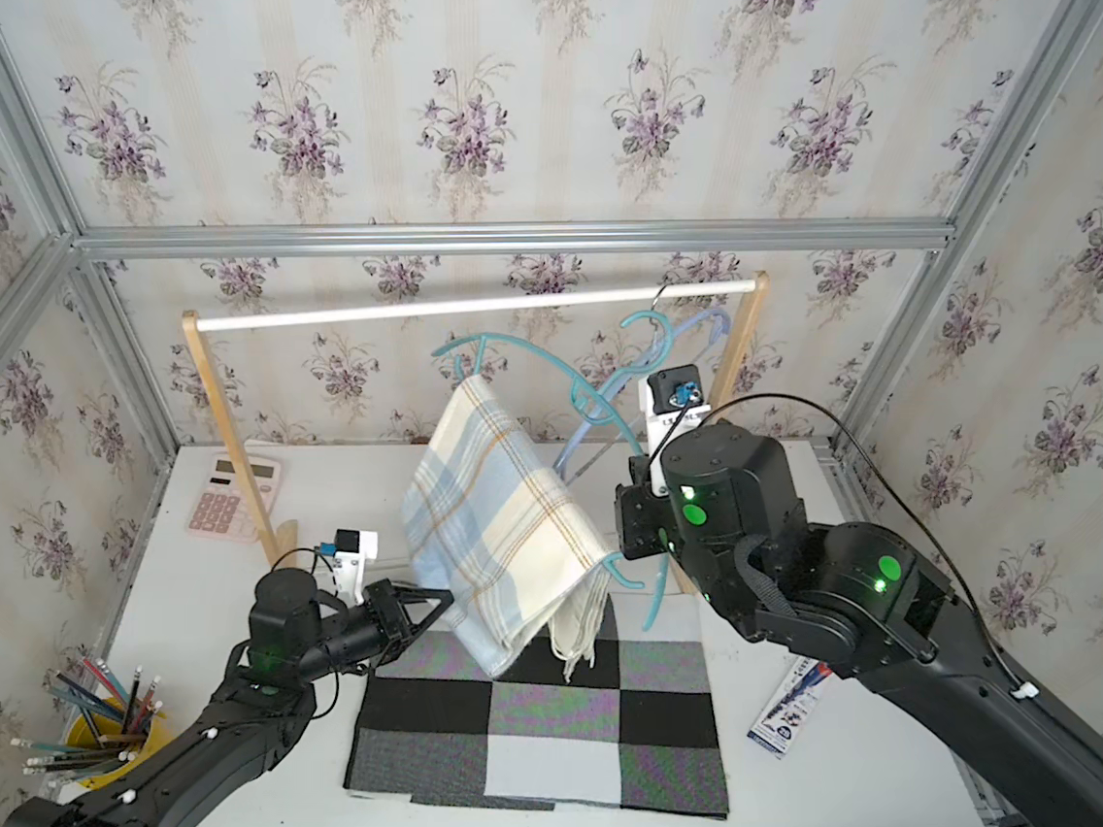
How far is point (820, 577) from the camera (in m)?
0.411
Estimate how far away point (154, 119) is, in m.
0.872
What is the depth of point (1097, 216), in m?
0.787
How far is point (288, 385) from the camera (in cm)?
119.1
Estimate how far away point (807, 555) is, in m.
0.458
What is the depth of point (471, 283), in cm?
105.3
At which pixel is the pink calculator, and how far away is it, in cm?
(220, 509), 111.7 cm
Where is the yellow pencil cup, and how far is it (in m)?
(89, 721), 0.802 m
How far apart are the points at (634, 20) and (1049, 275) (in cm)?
57.9
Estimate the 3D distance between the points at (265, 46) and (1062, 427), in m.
1.033
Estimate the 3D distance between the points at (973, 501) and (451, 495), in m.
0.750
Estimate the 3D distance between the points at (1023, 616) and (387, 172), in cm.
99.5
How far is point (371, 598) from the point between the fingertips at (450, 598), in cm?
11.0
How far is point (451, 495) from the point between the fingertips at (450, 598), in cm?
11.7
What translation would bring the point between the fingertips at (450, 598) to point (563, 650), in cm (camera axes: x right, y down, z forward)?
12.7, 5.6, -1.6
